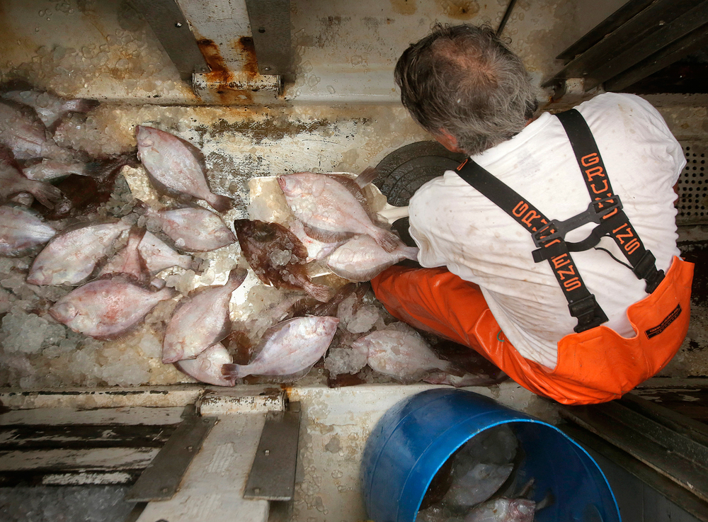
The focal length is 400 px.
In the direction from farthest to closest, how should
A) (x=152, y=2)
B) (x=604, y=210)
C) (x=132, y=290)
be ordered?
(x=132, y=290) > (x=152, y=2) > (x=604, y=210)

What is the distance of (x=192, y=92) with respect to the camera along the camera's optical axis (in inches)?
109

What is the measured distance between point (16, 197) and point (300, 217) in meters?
1.88

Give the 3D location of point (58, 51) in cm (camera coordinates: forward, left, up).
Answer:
(272, 201, 143)

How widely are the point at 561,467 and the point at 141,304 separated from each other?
2.75m

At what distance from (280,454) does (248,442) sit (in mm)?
251

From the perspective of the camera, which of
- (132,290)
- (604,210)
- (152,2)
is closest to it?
(604,210)

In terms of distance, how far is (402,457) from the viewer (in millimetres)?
2160

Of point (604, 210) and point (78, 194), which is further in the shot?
point (78, 194)

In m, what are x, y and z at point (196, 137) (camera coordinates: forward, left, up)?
(2.85, 1.12, 0.88)

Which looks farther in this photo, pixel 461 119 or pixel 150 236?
pixel 150 236

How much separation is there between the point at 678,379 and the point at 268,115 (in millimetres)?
3563

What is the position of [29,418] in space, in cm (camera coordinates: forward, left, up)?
(239, 194, -94)

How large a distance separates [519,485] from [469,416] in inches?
31.4

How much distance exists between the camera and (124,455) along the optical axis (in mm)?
2006

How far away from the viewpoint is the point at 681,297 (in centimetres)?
173

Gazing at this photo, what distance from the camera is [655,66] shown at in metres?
2.43

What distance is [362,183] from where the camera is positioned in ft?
8.91

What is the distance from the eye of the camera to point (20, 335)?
8.45 feet

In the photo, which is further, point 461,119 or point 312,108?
point 312,108

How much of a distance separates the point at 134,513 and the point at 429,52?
229 cm

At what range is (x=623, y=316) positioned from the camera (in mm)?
1648

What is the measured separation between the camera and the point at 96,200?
2.78 m
